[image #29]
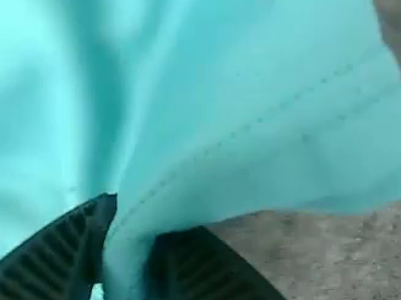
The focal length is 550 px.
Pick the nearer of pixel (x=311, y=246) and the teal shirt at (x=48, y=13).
the teal shirt at (x=48, y=13)
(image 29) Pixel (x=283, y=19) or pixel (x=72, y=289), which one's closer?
I'd say pixel (x=72, y=289).
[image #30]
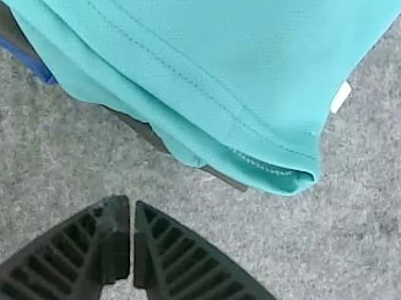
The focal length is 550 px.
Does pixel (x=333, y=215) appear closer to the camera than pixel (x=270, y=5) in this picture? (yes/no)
no
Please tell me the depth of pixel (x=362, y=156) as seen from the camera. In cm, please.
Looks like 32.5 cm.
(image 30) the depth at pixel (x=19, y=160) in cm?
That's 26.4 cm.
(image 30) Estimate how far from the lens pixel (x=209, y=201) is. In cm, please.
Estimated at 30.0 cm.
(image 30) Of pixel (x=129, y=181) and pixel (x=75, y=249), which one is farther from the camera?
Pixel (x=129, y=181) is more distant.
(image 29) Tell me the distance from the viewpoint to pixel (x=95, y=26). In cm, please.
Looks like 13.5 cm.
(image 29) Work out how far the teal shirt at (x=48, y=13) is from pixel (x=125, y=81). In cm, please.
Roughly 2.5 cm in a straight line.
